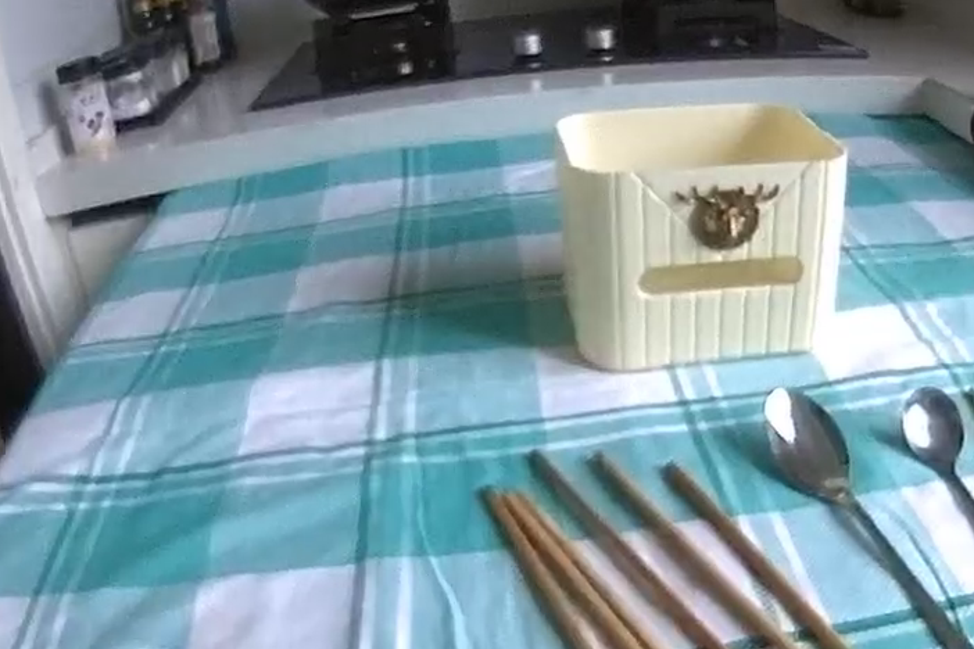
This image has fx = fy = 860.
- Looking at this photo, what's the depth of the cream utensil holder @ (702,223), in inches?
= 18.1
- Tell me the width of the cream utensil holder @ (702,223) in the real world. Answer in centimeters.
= 16.3
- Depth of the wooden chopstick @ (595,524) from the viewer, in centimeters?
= 40.1
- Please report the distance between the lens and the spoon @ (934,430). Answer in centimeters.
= 42.2
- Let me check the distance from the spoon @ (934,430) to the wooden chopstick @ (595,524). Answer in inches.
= 7.4
